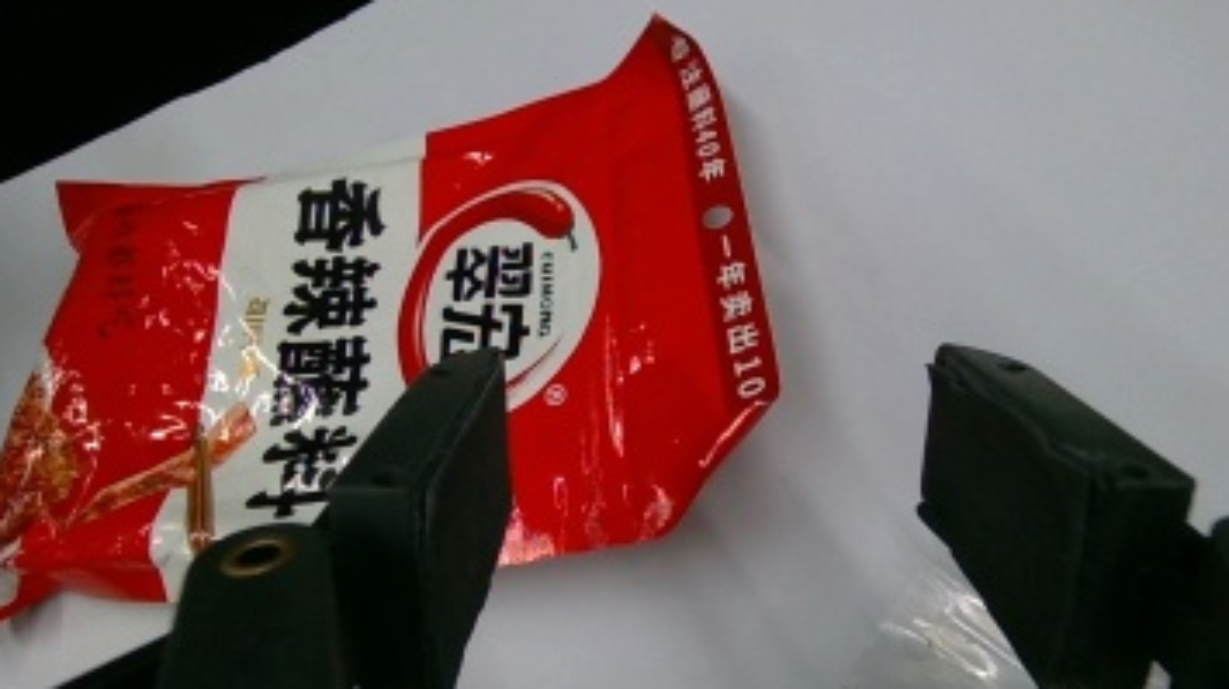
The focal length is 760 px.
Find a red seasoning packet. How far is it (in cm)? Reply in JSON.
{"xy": [538, 237], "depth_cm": 21.5}
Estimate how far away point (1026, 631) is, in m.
0.076
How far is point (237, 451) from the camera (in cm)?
20.1
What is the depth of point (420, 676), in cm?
7.0
